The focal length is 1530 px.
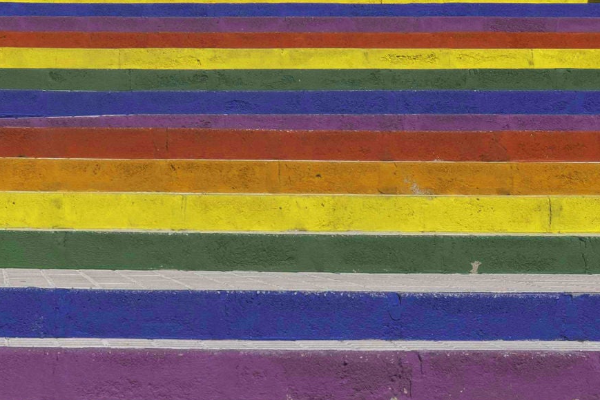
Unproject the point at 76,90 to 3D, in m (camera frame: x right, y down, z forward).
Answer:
(-1.35, -0.66, 9.43)

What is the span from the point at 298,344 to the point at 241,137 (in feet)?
7.75

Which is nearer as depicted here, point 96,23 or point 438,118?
point 438,118

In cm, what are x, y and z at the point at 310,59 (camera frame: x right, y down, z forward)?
(7, -91, 991)

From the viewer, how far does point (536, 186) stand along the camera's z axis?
7.80 metres

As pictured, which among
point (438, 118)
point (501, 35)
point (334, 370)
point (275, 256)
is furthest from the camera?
point (501, 35)

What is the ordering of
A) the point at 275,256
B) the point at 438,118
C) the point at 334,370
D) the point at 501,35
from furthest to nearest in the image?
the point at 501,35 → the point at 438,118 → the point at 275,256 → the point at 334,370

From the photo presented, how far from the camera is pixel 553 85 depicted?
31.1ft

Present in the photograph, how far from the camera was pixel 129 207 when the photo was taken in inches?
292

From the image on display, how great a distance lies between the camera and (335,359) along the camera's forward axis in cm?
565

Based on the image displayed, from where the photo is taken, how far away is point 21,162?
7.77m

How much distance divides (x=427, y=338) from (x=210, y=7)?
585cm

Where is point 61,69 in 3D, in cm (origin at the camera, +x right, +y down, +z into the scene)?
(-148, -81, 967)

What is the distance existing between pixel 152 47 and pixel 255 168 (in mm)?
2733

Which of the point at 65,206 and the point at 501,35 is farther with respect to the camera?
the point at 501,35

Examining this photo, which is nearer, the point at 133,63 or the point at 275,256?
the point at 275,256

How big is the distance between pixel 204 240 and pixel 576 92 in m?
3.10

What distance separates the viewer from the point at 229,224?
7400 millimetres

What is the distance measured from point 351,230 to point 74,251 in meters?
1.34

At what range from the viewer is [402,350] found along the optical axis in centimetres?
567

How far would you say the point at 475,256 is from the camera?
7007 mm

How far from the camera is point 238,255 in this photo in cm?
702

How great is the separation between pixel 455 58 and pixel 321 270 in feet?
10.9
